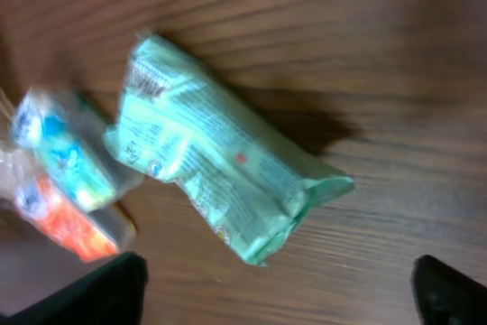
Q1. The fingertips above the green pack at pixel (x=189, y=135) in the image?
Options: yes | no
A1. no

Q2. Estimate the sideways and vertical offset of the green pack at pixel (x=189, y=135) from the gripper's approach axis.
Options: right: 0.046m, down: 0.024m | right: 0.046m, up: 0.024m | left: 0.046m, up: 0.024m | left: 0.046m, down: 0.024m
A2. left: 0.046m, up: 0.024m

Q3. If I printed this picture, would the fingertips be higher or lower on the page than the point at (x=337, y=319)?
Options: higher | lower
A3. higher

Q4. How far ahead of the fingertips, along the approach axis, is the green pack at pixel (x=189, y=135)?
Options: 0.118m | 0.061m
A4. 0.061m

